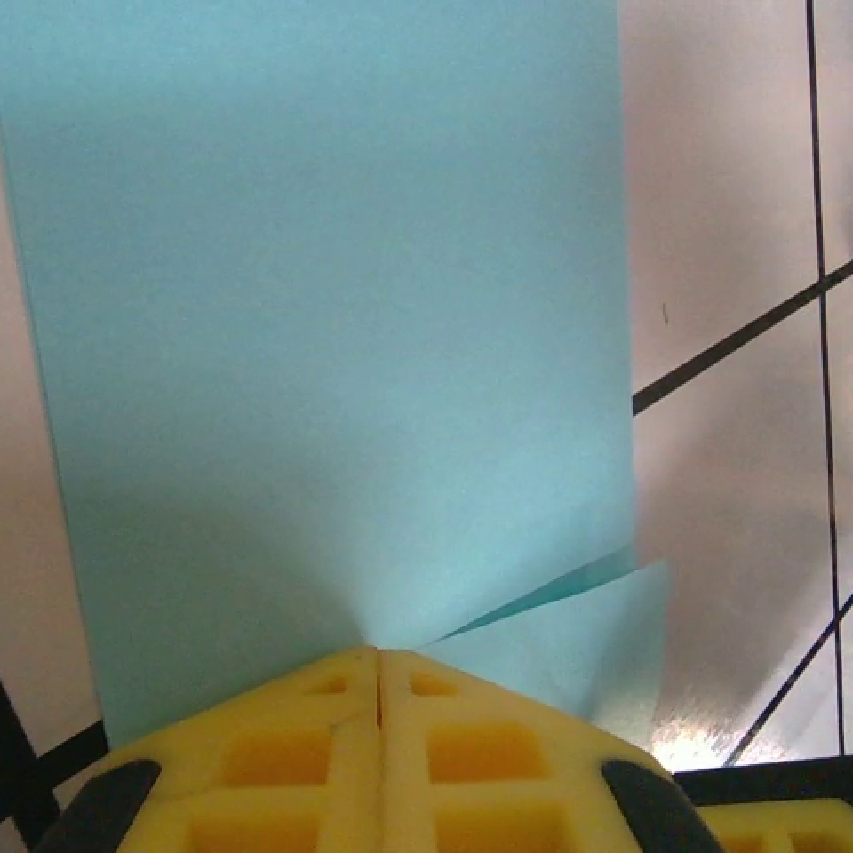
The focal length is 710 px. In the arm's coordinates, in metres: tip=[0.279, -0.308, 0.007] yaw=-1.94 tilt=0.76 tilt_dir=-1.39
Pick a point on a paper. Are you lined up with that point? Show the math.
Paper: at (322, 230)
Spot straight below the gripper: (363, 683)
Offset right in the image ~ -0.008 m
Offset up in the image ~ 0.058 m
Image right, in the arm's axes = (cos(yaw), sin(yaw)) = (cos(-1.94), sin(-1.94)) = (-0.361, -0.933)
Image up, in the arm's axes = (-sin(yaw), cos(yaw)) = (0.933, -0.361)
Move = offset right * image right + offset up * image up = -0.008 * (-0.361, -0.933) + 0.058 * (0.933, -0.361) = (0.057, -0.013) m
New position = tip + move = (0.279, -0.308) + (0.057, -0.013) = (0.336, -0.321) m
Length of the move = sqrt(0.057**2 + (-0.013)**2) = 0.058 m
Lined up (within 0.02 m)? 0.058 >= 0.02, so no
